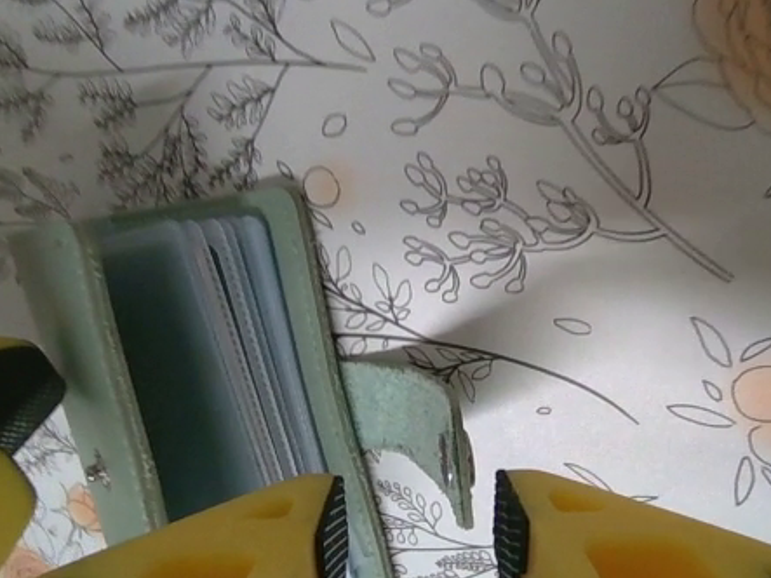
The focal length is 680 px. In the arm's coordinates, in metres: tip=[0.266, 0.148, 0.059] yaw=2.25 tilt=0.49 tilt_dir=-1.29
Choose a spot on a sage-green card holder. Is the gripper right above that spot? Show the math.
Sage-green card holder: at (181, 314)
Going straight down, the gripper lands at: (525, 366)
Error right in the picture ~ -0.075 m
Error up in the picture ~ 0.005 m
Picture right, in the arm's axes = (cos(yaw), sin(yaw)) = (cos(2.25), sin(2.25)) = (-0.628, 0.778)
Picture up, in the arm's axes = (-sin(yaw), cos(yaw)) = (-0.778, -0.628)
Move = error right * picture right + error up * picture up = -0.075 * (-0.628, 0.778) + 0.005 * (-0.778, -0.628) = (0.043, -0.061) m
New position = tip + move = (0.266, 0.148) + (0.043, -0.061) = (0.309, 0.087) m
Distance to move = sqrt(0.043**2 + (-0.061)**2) = 0.075 m
Lined up (within 0.02 m)? 0.075 >= 0.02, so no
